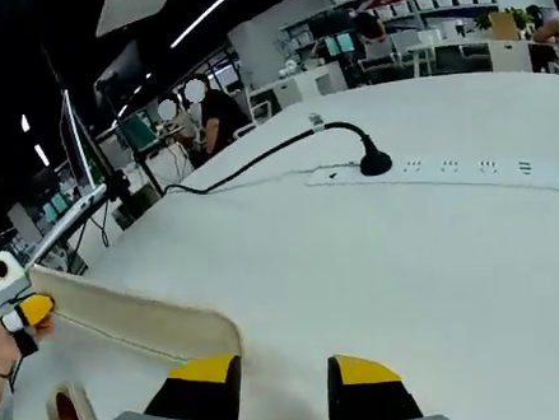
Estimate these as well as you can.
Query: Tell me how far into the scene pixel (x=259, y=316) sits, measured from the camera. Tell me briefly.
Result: Around 18.3 centimetres.
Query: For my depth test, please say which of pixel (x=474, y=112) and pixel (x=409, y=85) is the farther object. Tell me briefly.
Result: Pixel (x=409, y=85) is farther.
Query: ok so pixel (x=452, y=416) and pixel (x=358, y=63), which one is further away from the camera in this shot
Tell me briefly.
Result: Pixel (x=358, y=63), it's more distant.
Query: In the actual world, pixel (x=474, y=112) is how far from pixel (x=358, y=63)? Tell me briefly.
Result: 377.6 centimetres
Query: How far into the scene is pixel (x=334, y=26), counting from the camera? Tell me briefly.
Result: Roughly 286.8 centimetres.
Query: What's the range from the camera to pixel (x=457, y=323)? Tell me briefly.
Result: Estimated at 11.2 centimetres.
